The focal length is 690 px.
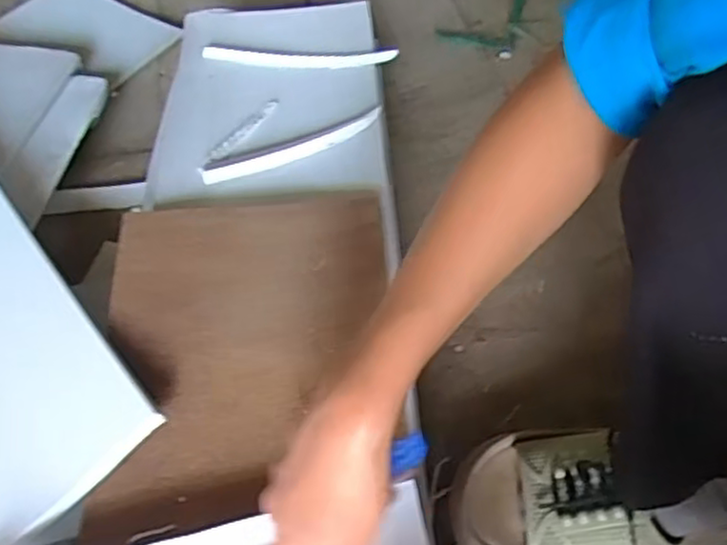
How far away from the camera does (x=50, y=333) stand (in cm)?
52.6

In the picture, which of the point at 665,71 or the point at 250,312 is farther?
the point at 250,312

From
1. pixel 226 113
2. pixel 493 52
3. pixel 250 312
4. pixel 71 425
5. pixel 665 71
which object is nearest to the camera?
pixel 665 71

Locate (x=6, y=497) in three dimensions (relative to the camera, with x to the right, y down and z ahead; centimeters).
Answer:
(-24.5, 15.4, 47.5)

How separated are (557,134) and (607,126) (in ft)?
0.078

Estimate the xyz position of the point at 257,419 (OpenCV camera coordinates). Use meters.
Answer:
(-0.077, 0.106, 0.504)

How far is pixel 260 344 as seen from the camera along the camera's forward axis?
0.540 m

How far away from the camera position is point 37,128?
718 millimetres

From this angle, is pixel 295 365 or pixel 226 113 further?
pixel 226 113

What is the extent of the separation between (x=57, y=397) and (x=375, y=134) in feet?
1.209

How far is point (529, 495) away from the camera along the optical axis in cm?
51.9

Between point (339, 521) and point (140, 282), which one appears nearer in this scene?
point (339, 521)

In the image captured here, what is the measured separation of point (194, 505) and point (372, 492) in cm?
20.0

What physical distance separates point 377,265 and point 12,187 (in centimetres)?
39.7

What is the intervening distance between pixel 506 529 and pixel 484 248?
28.5cm

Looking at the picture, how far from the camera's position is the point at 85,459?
48.4 cm

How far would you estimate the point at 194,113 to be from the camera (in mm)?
697

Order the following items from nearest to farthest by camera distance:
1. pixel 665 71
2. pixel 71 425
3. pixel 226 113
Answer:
pixel 665 71 → pixel 71 425 → pixel 226 113

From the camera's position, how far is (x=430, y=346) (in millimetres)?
319

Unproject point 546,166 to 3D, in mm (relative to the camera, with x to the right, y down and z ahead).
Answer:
(85, -50, 324)

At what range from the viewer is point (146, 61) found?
872mm

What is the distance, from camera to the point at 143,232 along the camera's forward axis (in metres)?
0.584

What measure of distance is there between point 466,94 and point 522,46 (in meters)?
0.120
